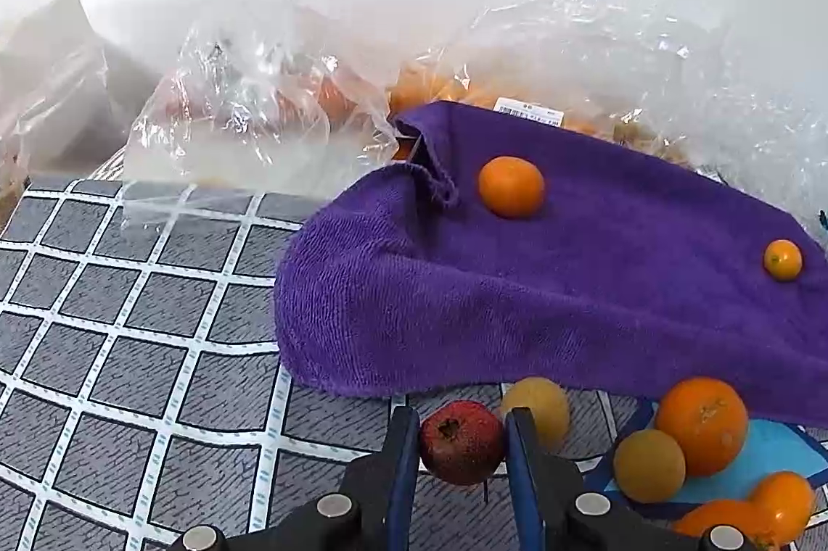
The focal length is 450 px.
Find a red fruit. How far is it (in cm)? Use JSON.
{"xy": [461, 436], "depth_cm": 10.6}
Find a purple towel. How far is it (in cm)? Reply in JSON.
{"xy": [635, 286], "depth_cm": 23.3}
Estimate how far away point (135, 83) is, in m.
0.383
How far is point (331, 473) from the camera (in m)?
0.131
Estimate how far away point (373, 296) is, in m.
0.143
